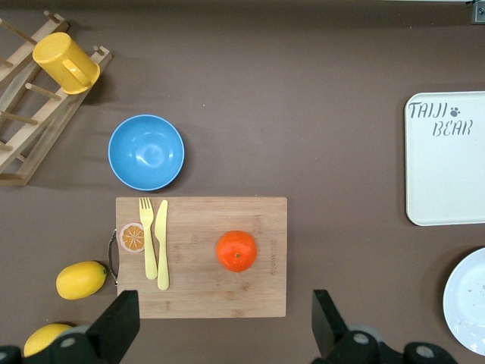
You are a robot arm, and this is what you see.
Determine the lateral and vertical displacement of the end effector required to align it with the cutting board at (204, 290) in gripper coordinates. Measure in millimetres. 69mm left, 179mm down.
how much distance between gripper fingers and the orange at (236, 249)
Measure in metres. 0.355m.
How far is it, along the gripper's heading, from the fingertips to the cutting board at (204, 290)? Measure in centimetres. 39.7cm.
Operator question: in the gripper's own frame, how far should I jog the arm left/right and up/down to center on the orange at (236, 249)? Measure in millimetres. 5mm left, 81mm down.
